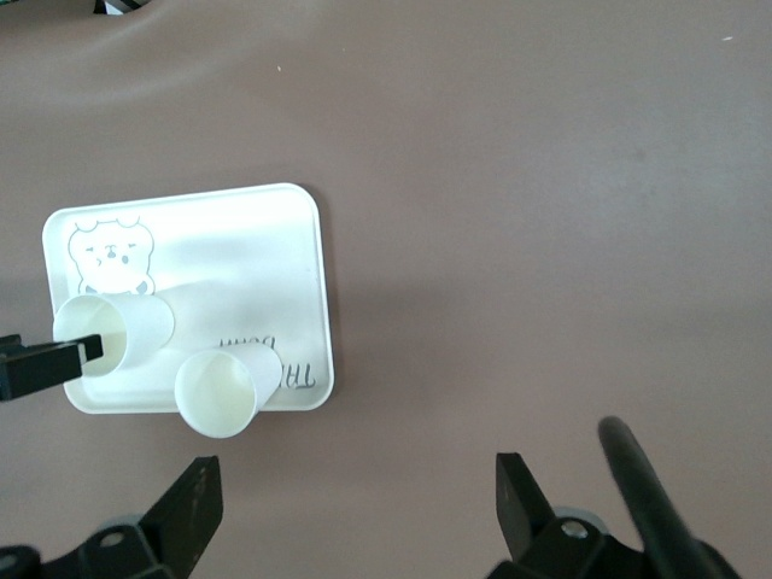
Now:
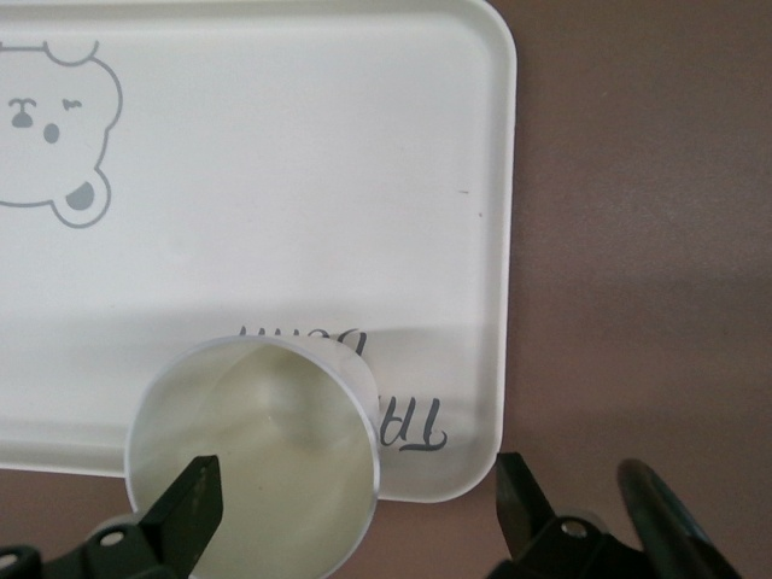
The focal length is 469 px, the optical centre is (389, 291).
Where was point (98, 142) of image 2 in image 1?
[145, 262]
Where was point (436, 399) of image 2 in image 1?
[308, 364]
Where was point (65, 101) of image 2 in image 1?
[129, 244]
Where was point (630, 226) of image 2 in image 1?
[382, 277]
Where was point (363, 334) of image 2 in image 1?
[273, 338]
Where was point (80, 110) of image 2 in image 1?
[136, 247]
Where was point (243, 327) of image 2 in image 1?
[221, 339]
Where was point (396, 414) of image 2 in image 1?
[292, 372]
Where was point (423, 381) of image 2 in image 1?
[301, 356]
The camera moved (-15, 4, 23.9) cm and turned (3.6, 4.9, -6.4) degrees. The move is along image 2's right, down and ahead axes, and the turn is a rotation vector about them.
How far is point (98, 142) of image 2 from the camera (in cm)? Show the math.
In image 1: (145, 262)
Lens distortion: small
Without the rotation = (145, 262) rotated by (-3.6, -4.9, 6.4) degrees = (96, 260)
Disparity in y = 260 - 142 = 118 px
Pixels from centre = 260 - 291 = -31 px
Depth = (focal length * move down - pixels from centre * move ahead) / disparity = (469 * 4 - (-31) * 23.9) / 118 = (1876 - (-740.9)) / 118 = 2616.9 / 118 = 22.2 cm
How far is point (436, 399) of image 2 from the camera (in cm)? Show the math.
In image 1: (308, 364)
Lens distortion: small
Without the rotation = (308, 364) rotated by (-3.6, -4.9, 6.4) degrees = (255, 384)
Disparity in x = 255 - 436 = -181 px
Pixels from centre = 255 - 389 = -134 px
Depth = (focal length * move right - pixels from centre * move ahead) / disparity = (469 * (-15) - (-134) * 23.9) / (-181) = (-7035 - (-3202.6)) / (-181) = -3832.4 / (-181) = 21.2 cm
